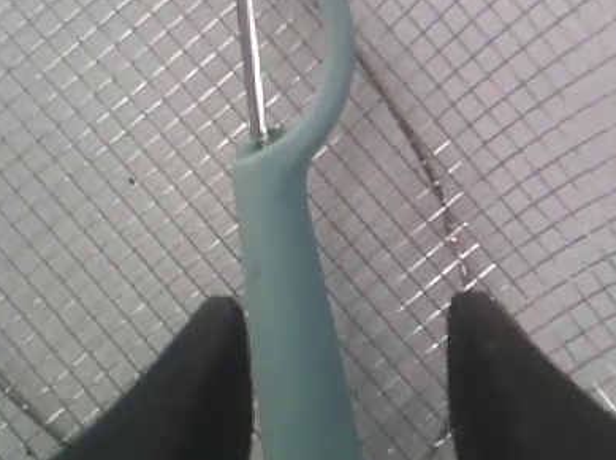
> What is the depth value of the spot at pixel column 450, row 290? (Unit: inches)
8.1 in.
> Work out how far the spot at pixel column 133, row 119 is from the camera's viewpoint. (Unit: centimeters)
It's about 20.6 cm away.
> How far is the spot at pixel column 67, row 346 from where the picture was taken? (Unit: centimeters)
Approximately 21.0 cm.
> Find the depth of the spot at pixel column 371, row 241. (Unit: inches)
Looks like 8.1 in.
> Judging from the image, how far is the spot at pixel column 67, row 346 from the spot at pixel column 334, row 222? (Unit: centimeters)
It comes to 7.7 cm.
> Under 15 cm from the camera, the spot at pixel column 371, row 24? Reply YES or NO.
NO
